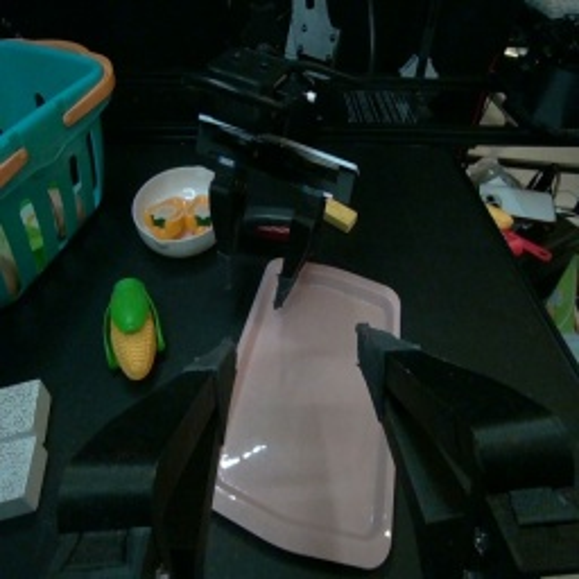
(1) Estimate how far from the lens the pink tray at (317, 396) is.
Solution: 312 millimeters
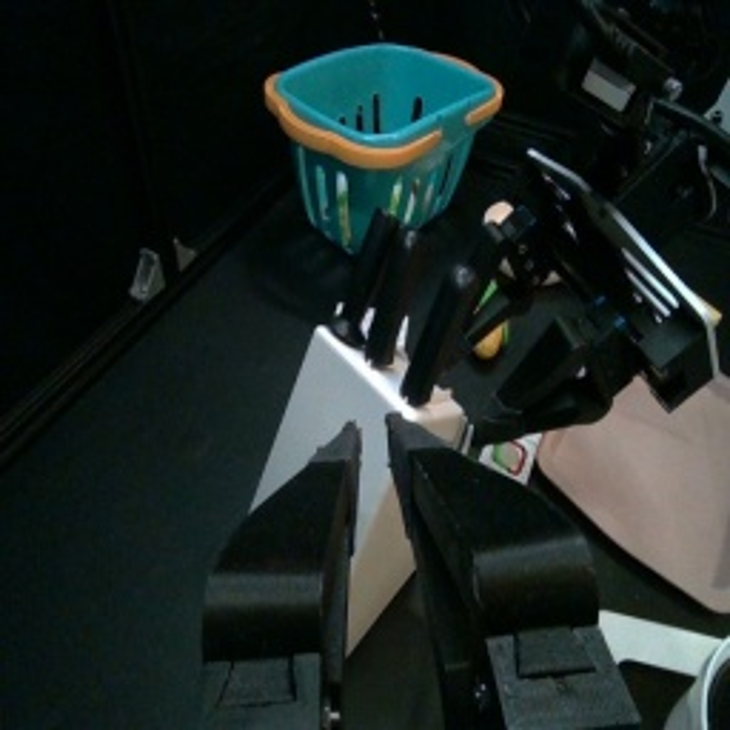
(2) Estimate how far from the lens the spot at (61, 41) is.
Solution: 308 millimeters
